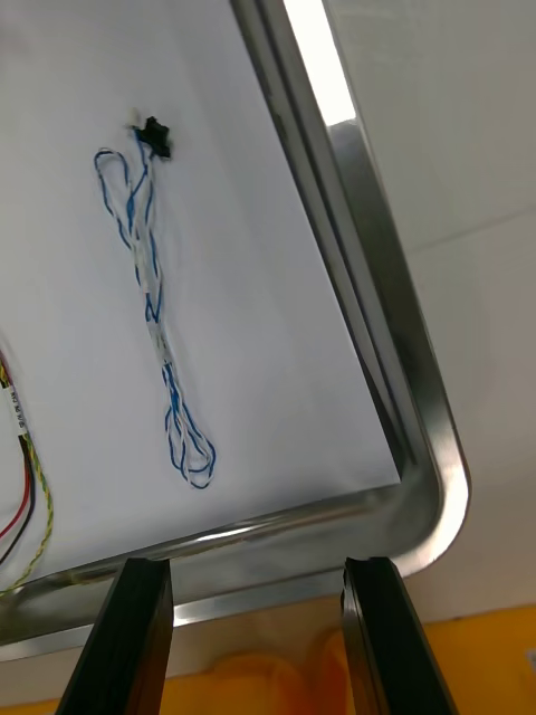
From this vantage point, how far off is point column 269, row 379? -> 18.6 cm
From this vantage point, how far off is point column 380, row 351? -> 17.1 cm
From this vantage point, how far off is point column 376, row 492? -> 18.8 cm
From this vantage point, how far off is point column 120, row 174? -> 17.5 cm
From this vantage point, how far off is point column 106, row 149? -> 17.3 cm
From this vantage point, how far off is point column 504, row 372? -> 17.7 cm
Depth reading at point column 402, row 110? -> 15.9 cm
